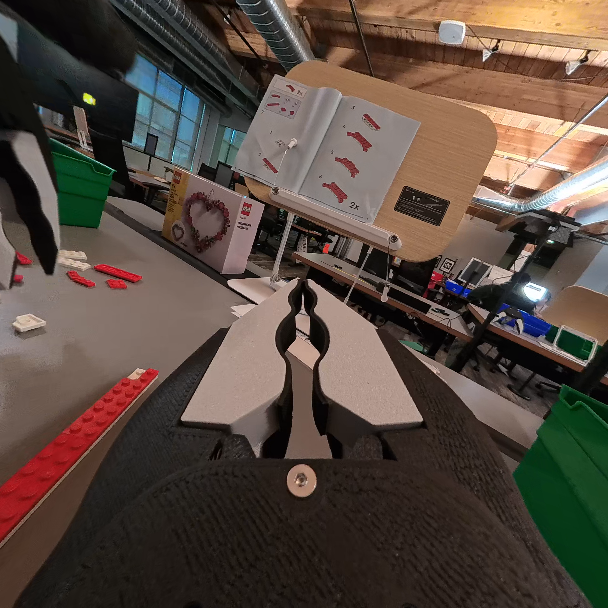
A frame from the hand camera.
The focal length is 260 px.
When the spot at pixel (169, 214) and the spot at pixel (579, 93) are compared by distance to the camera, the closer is the spot at pixel (169, 214).
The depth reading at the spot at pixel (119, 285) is 29.5 cm.
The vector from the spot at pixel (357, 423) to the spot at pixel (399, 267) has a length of 361.1 cm.
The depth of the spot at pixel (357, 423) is 6.6 cm.
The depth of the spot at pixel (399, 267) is 340.9 cm.
